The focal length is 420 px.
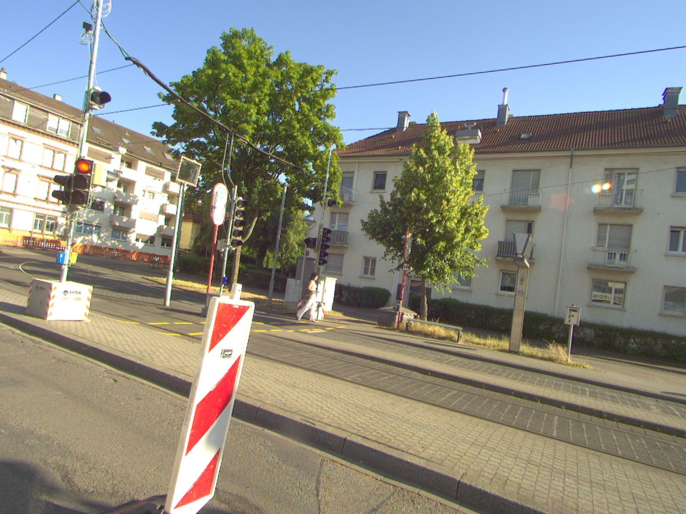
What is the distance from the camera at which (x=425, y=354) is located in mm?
11350

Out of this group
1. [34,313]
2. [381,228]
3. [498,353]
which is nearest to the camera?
[34,313]

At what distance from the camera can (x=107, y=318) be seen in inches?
339

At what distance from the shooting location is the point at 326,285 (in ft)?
60.1

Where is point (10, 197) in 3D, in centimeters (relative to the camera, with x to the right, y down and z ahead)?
(-3254, -563, 4039)

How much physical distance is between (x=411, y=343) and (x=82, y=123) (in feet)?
31.4

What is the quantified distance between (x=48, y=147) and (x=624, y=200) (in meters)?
50.1

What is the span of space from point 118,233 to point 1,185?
12490mm

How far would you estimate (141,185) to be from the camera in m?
52.0

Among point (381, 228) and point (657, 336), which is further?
point (657, 336)

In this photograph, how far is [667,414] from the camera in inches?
298

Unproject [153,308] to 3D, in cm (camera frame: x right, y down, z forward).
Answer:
(-544, 143, 1192)

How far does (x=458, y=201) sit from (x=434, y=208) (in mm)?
774

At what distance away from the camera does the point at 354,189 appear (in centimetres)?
3031

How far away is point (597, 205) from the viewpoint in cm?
2326

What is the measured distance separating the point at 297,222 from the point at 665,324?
1261 inches

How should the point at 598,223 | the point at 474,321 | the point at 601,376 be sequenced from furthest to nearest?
the point at 598,223
the point at 474,321
the point at 601,376

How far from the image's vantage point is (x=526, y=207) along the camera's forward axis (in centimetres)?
2426

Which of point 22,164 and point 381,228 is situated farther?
point 22,164

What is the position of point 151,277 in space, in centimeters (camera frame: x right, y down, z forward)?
(-1182, 124, 2573)

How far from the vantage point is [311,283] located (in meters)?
14.6

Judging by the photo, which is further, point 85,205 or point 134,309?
point 134,309

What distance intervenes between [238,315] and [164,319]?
12.0ft
